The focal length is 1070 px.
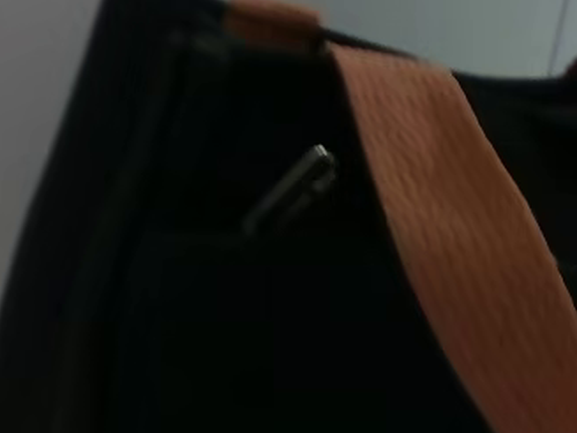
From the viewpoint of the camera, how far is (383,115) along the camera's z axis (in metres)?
0.21

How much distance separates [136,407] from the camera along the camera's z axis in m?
0.21

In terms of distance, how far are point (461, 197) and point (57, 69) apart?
276 millimetres

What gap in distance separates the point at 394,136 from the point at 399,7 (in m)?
0.35

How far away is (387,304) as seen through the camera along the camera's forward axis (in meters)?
0.21

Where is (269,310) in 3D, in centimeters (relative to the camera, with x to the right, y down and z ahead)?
(-0.4, 1.8, 20.9)

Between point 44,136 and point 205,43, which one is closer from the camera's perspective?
point 205,43

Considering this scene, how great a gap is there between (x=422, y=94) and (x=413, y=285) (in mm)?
40

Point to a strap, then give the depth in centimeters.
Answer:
(475, 269), 20.5 centimeters

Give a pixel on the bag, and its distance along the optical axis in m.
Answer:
(263, 426), 0.212 m

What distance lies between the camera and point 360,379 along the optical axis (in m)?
0.21

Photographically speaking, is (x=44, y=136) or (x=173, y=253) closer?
(x=173, y=253)

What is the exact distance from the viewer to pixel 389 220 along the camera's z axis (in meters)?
0.20

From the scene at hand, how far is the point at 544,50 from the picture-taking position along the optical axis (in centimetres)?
63.0

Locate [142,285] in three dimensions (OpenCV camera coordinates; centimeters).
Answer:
(-2.7, 1.3, 20.6)

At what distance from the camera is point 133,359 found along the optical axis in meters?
0.21

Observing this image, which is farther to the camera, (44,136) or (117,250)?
(44,136)

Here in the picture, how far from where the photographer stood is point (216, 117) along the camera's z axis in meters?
0.20

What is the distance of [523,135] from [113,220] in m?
0.09
